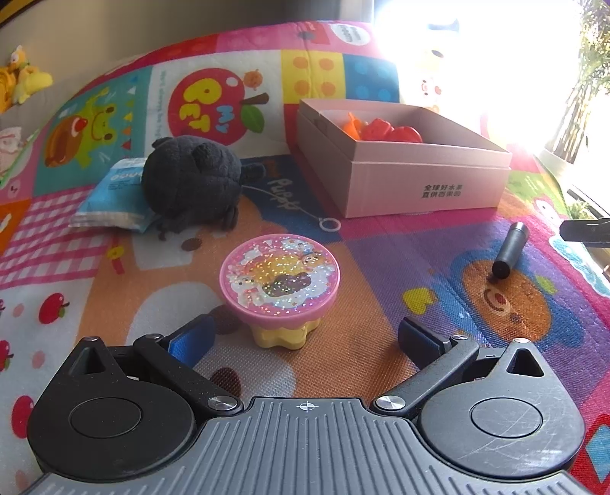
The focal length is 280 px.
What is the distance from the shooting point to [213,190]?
0.20 meters

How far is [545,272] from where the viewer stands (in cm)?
19.1

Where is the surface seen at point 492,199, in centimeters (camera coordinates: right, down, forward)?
(20.8, -5.8, 26.5)

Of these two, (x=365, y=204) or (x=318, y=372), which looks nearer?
(x=318, y=372)

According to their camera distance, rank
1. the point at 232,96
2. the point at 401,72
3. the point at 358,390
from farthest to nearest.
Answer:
the point at 401,72 > the point at 232,96 > the point at 358,390

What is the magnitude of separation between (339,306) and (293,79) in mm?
352

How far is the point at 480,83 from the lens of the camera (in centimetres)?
44.4

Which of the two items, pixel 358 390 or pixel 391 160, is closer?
pixel 358 390

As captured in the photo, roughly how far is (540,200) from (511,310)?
0.44 m

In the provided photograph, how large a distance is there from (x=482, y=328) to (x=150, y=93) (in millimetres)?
470

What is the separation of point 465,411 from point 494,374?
0.065 feet

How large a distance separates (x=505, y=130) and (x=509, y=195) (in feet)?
1.03

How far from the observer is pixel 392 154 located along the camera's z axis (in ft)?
0.69

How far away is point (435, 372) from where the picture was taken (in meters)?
0.07

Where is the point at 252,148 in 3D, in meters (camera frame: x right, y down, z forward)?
(-0.072, -0.139, 0.364)

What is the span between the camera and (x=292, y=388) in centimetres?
12.6

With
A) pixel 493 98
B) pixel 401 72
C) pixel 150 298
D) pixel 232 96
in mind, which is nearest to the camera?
pixel 150 298

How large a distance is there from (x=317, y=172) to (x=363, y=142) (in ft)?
0.35

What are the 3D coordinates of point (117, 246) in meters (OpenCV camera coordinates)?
(-0.161, -0.004, 0.205)

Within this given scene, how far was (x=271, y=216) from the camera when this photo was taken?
9.53 inches

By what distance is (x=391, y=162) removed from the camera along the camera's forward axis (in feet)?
0.70

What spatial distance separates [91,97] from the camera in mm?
303

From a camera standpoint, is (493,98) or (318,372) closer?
(318,372)
